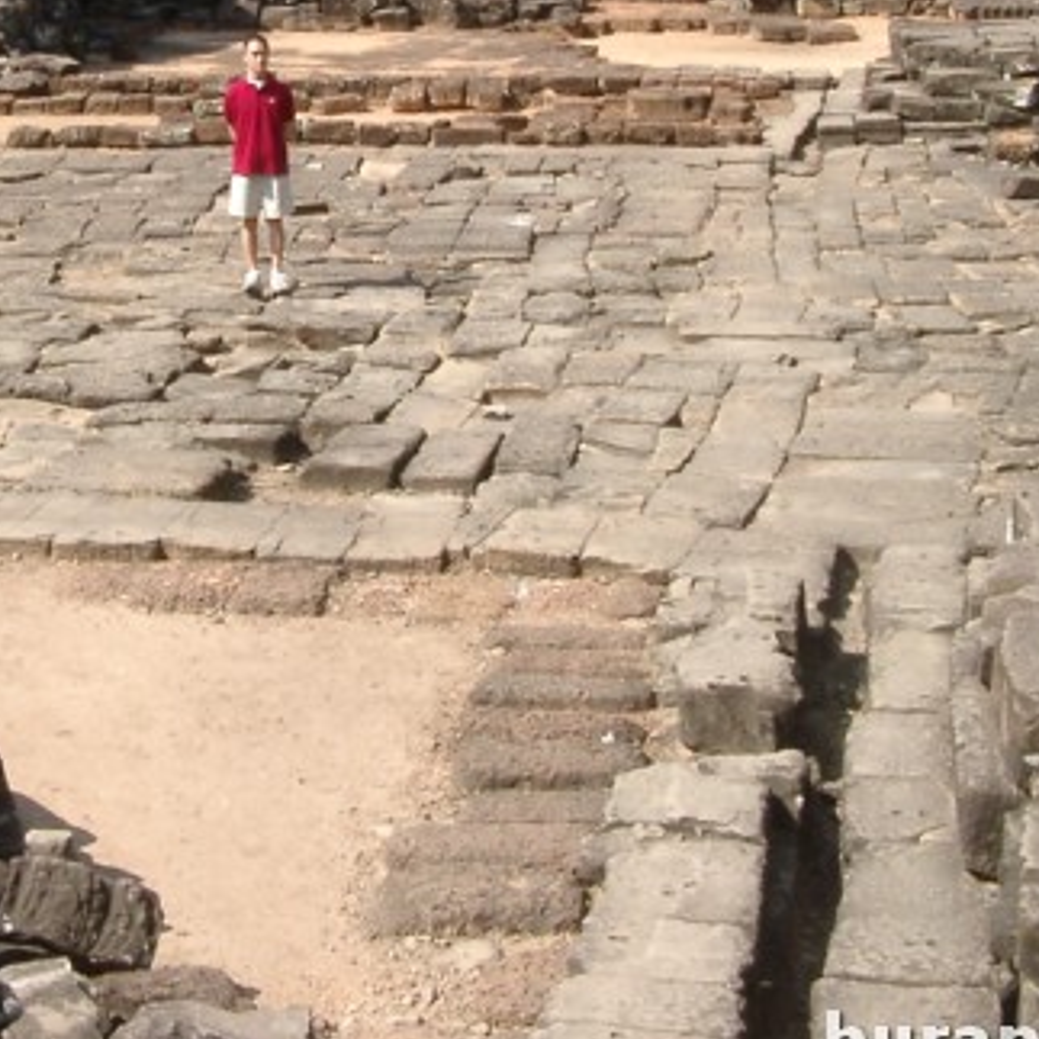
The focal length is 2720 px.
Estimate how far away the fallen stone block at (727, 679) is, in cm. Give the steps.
Edges: (735, 618), (735, 754)
Physical size ~ 32.1 cm
Size in pixels = 754 - 618 = 136 px
Distance = focal length * physical size / size in pixels = 2720 * 32.1 / 136 = 642.0 cm
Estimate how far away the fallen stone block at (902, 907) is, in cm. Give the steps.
Edges: (824, 968), (1000, 968)
Physical size ~ 34.0 cm
Size in pixels = 1000 - 824 = 176 px
Distance = focal length * physical size / size in pixels = 2720 * 34.0 / 176 = 525.5 cm
